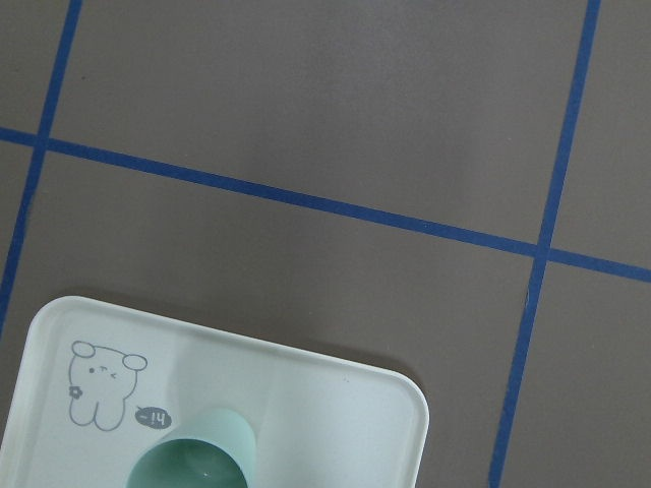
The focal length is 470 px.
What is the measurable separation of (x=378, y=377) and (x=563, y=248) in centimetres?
17.5

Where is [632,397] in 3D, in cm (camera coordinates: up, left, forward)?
(-12.0, -23.8, 36.3)

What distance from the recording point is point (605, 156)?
0.37m

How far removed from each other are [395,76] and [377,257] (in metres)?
0.14

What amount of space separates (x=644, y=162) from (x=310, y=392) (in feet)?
1.04

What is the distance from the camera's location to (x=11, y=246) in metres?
0.37

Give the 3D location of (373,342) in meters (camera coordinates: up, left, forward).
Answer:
(-0.078, -0.037, 0.366)

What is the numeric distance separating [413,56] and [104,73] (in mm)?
245

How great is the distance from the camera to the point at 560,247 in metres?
0.37

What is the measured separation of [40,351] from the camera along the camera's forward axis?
1.181ft

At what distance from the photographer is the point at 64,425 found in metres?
0.36

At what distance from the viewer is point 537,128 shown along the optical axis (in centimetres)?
36.8

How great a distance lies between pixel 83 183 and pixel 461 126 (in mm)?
300

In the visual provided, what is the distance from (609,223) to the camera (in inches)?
14.39

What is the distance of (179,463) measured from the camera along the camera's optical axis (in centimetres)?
35.7

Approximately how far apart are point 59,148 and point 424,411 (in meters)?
0.35

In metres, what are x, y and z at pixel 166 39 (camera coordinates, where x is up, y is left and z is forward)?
(0.161, 0.126, 0.371)

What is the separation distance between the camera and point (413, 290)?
1.201 ft
